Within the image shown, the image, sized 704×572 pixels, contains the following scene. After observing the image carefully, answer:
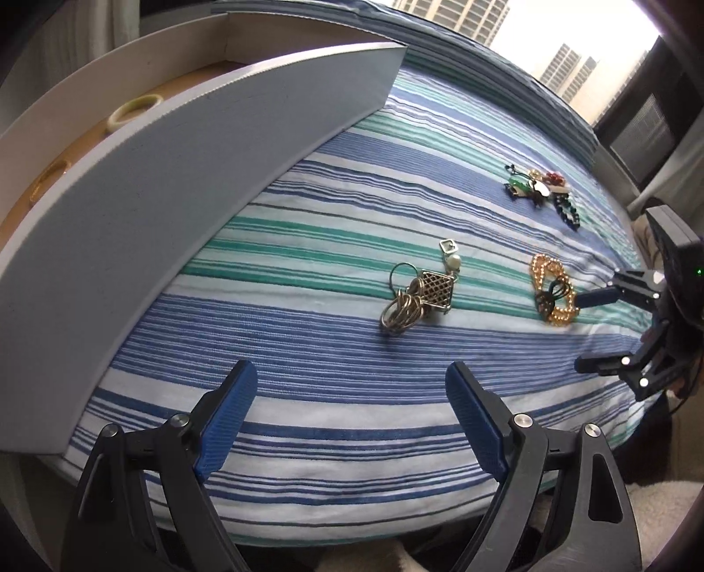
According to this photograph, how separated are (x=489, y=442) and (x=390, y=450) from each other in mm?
77

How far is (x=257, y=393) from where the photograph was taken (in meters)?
0.128

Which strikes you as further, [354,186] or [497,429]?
[354,186]

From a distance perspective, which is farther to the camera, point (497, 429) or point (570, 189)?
point (570, 189)

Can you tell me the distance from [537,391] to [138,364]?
0.917ft

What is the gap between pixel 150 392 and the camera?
111mm

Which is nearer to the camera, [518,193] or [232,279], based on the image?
[232,279]

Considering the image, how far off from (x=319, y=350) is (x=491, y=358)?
12.3 cm

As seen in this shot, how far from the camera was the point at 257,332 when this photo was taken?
0.469 ft

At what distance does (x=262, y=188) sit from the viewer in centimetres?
18.4

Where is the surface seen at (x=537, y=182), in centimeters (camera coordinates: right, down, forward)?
(27.7, -15.9, 30.5)

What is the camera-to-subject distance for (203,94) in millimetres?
80

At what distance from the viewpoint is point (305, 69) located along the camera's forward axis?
124mm

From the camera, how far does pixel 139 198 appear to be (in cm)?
8.6

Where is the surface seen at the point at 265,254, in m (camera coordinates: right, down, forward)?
(-0.053, -0.023, 0.165)

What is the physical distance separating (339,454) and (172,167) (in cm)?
16.3

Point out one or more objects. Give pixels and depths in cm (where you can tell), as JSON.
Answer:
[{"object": "pearl", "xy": [454, 262], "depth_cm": 19.6}, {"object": "white box", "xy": [154, 220], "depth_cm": 10.2}, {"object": "pale bangle", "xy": [133, 105]}]

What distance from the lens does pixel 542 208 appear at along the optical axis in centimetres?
29.5
